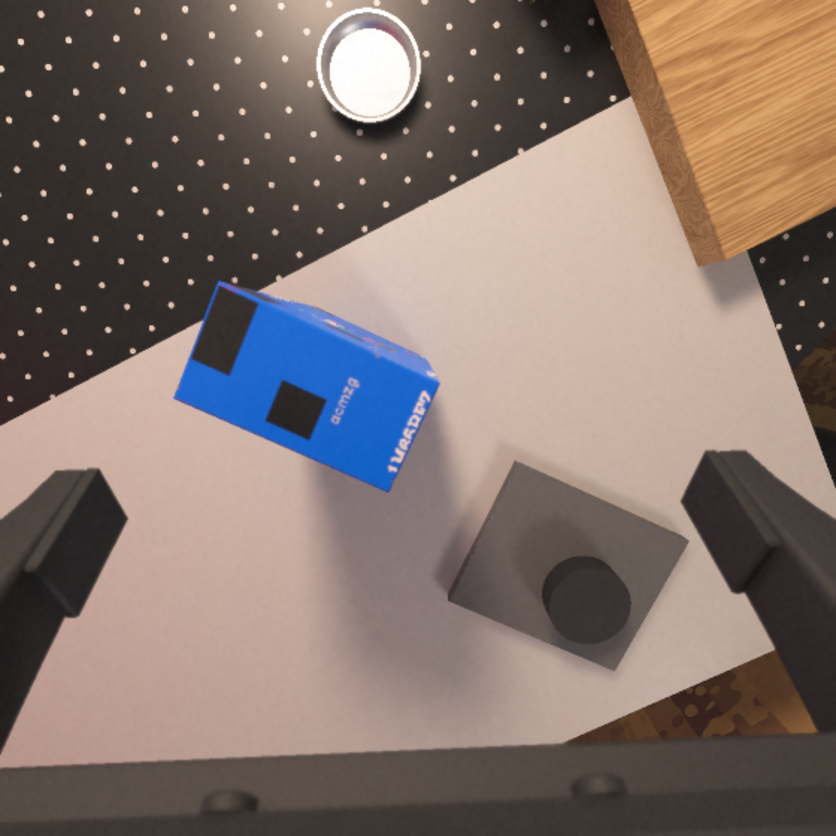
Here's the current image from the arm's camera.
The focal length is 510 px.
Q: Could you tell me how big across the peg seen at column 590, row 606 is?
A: 1.8 inches
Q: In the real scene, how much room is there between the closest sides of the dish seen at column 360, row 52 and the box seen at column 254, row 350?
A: 3.7 inches
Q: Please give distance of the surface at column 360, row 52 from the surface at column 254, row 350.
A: 8.1 inches
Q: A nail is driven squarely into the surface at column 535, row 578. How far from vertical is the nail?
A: 1°
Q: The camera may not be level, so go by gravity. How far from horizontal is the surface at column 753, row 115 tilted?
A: 0°
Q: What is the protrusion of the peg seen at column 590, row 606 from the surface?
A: 0.6 inches
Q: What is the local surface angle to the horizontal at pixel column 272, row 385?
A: 0°
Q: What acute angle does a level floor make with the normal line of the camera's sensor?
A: 80°
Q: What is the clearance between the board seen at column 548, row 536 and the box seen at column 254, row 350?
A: 2.8 inches
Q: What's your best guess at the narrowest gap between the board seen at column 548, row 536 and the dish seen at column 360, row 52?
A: 7.6 inches
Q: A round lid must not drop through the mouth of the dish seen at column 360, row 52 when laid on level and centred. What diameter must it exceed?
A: 1.9 inches
